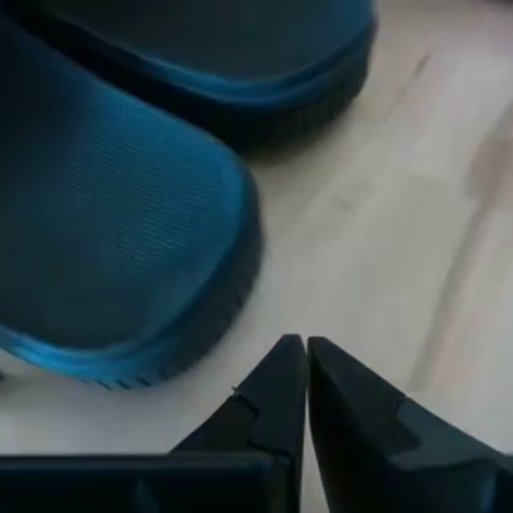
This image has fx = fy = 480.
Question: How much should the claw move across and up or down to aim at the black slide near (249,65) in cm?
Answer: 1.4 cm to the left, 6.5 cm up.

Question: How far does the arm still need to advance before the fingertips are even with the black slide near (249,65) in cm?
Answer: Approx. 5.6 cm.

